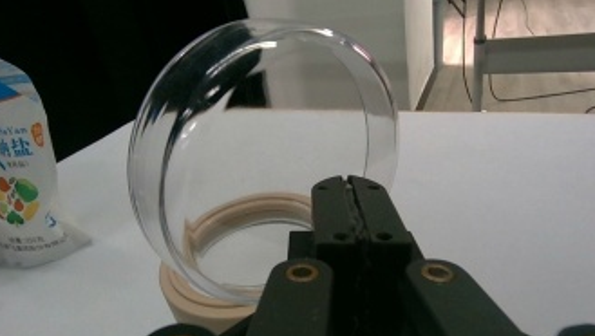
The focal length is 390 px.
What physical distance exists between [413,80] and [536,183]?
1.636 m

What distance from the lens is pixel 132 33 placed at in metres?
1.314

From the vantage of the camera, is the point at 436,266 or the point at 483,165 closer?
the point at 436,266

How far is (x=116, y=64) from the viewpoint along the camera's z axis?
4.208 feet

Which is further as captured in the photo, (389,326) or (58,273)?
(58,273)

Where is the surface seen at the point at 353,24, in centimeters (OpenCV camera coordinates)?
(24.1, -61.3, 169.7)

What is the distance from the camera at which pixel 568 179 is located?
1.026 feet

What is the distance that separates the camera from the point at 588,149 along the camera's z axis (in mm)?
346

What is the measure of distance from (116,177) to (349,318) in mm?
451

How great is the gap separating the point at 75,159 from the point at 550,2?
3824 mm

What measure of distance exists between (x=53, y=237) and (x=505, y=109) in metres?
2.016

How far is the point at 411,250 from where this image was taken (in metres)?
0.081

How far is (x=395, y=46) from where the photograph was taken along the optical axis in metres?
1.690

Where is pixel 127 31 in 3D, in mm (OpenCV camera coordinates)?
(-545, -438, 1298)

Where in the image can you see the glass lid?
(259, 159)

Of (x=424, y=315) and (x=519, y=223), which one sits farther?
(x=519, y=223)

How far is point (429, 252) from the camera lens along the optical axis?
273 millimetres

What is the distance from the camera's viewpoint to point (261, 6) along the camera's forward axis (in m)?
1.777
